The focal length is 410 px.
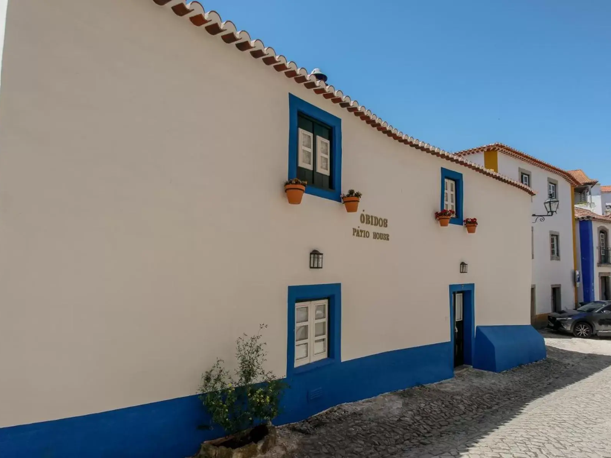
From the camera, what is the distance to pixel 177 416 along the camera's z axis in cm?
472

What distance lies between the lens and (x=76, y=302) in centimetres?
402

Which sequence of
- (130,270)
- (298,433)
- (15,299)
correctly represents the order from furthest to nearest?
(298,433)
(130,270)
(15,299)

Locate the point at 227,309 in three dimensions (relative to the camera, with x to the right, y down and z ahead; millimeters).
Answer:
(-1003, 1036, 5289)

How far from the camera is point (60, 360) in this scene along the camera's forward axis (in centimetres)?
390

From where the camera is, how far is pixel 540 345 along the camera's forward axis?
12.5 metres

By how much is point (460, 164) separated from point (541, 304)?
40.9 ft

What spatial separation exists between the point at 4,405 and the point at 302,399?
12.6 feet

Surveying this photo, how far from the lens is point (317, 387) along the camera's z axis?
21.3 feet

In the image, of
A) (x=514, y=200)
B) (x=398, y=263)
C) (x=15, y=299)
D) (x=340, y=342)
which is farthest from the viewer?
(x=514, y=200)

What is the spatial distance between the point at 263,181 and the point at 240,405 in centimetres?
298

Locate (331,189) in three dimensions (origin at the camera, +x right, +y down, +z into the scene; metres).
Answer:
(0.45, -0.68, 7.03)

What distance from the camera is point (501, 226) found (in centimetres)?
1174

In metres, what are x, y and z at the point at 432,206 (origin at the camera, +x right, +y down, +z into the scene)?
(2.93, -0.52, 9.38)

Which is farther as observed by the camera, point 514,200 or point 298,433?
point 514,200

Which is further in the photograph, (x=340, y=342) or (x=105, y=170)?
(x=340, y=342)

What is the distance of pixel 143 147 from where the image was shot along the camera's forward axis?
460cm

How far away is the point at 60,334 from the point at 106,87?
8.33 ft

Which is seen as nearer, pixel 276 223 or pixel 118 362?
pixel 118 362

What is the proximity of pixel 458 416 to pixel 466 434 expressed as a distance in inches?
37.4

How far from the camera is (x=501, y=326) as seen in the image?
11.4 m

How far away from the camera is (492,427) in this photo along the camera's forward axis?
6.70 m

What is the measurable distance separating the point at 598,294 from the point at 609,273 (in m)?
1.92
